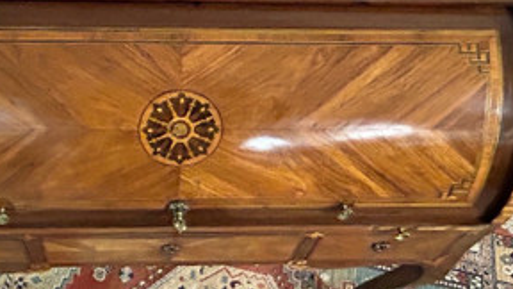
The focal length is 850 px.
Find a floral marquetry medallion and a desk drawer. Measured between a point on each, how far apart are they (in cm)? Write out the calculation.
Floral marquetry medallion: pixel (180, 127), depth ≈ 125.7 cm
Desk drawer: pixel (173, 248), depth ≈ 144.2 cm
Difference across the image ≈ 21.8 cm
Depth difference = 144.2 − 125.7 = 18.5 cm
Distance = √(difference across the image² + depth difference²) = √(21.8² + 18.5²) = 28.6 cm
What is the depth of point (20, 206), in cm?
129.3
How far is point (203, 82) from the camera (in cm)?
125.0
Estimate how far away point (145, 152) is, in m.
1.26
